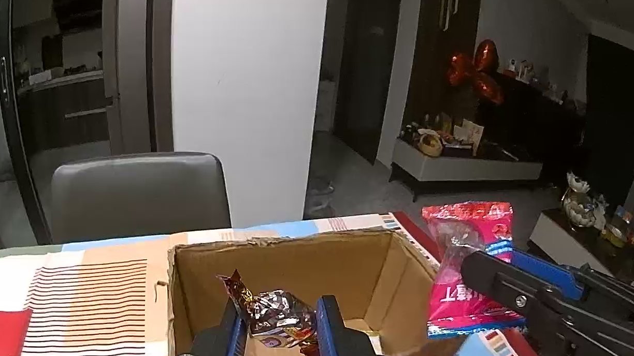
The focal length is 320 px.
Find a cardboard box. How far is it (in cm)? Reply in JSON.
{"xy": [378, 279], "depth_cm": 36.1}
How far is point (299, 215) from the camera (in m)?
1.567
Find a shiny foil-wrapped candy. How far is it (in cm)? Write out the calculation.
Position in the image: (281, 321)
Edges: (259, 341), (281, 289)
Size in pixels = sqrt((281 - 259)**2 + (341 - 289)**2) = 56 px
Real size ~ 2.2 cm
Distance = focal length * real size / size in pixels = 320 * 2.2 / 56 = 12.6 cm
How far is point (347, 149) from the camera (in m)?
3.094
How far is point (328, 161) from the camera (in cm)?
277.4
